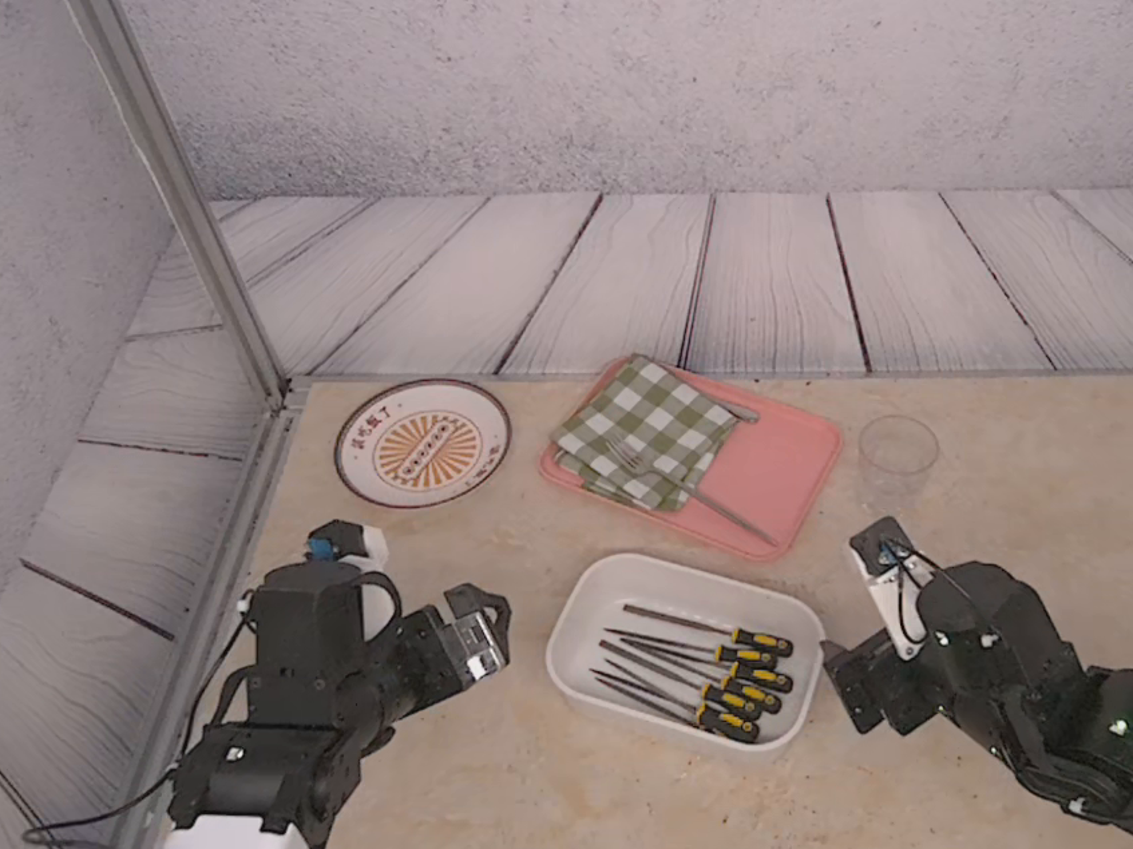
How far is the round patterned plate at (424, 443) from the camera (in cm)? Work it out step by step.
Edge pixels: (336, 443), (511, 443)
True size ≈ 20.2 cm
Size in pixels = 511 - 336 = 175 px
Focal length ≈ 1010 px
Distance from the camera = focal length * true size / size in pixels = 1010 * 20.2 / 175 = 116.6 cm
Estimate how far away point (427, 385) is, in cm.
121.3
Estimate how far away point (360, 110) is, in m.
1.007
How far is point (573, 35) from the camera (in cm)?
95.2
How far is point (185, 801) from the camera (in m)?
0.525
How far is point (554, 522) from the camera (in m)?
1.105
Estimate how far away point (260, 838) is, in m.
0.510
